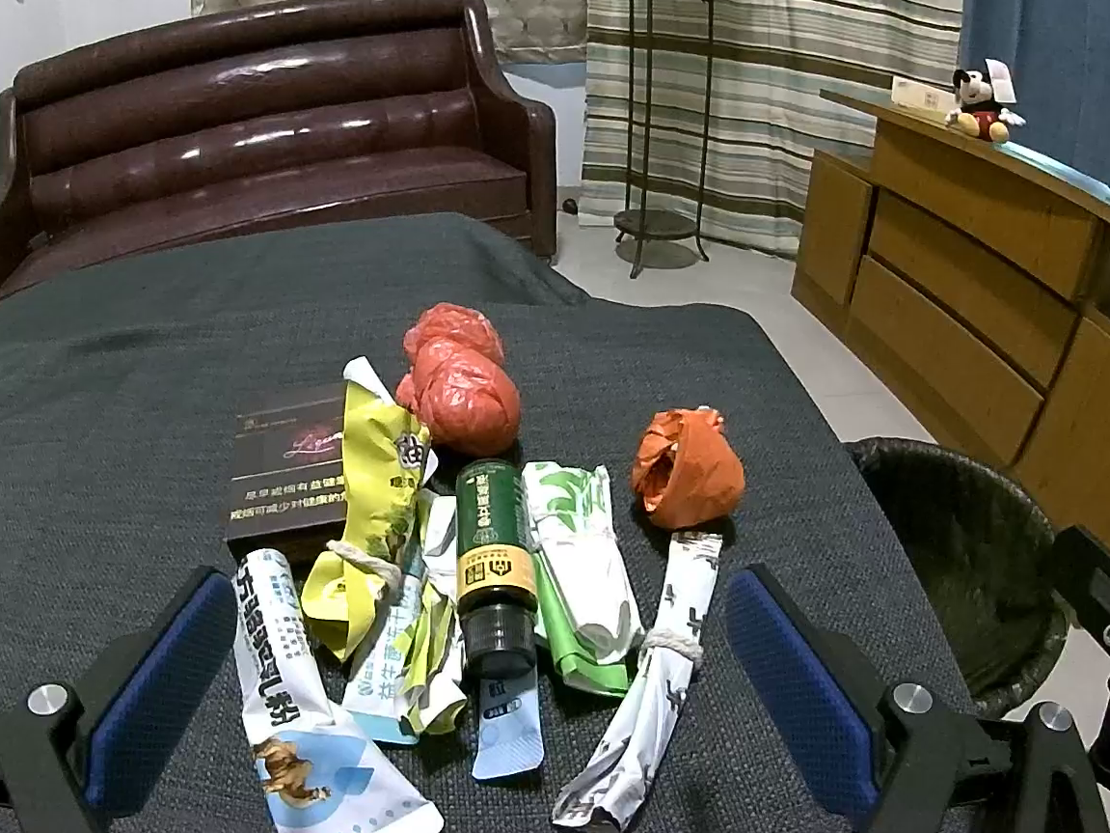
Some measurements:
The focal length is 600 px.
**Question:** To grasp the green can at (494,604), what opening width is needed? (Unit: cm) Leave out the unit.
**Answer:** 1.9

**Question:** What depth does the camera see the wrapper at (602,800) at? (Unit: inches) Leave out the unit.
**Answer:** 4.6

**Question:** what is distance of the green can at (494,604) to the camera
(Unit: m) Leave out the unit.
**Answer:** 0.144

